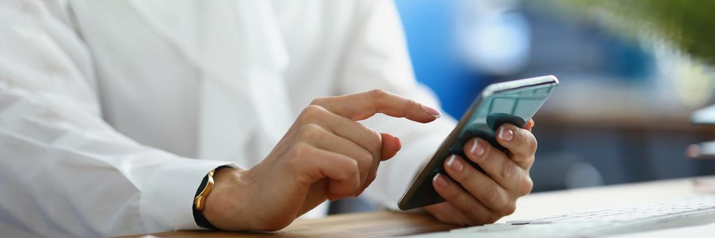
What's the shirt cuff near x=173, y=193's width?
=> Best guess: 7.1 centimetres.
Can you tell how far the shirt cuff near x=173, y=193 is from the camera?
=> Approximately 82.1 centimetres.
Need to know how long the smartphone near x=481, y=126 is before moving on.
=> About 14.7 centimetres.
